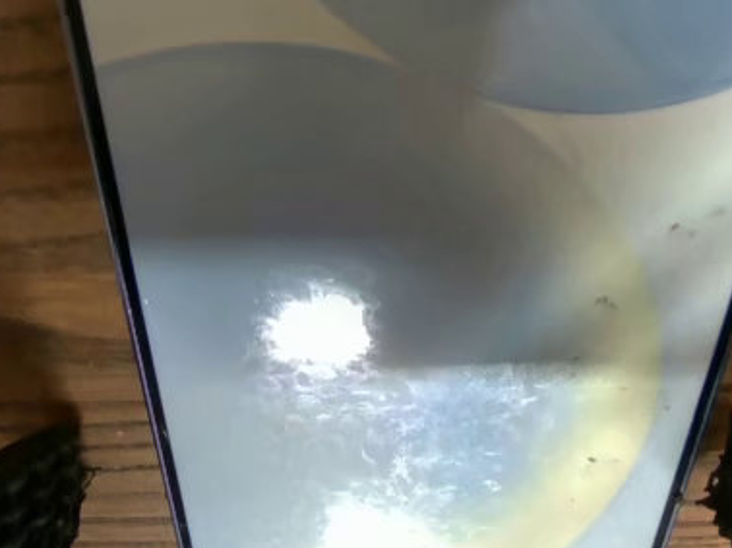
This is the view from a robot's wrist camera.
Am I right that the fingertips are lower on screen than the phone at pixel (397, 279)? Yes
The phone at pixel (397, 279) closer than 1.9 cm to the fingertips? No
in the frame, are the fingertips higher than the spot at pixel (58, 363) No
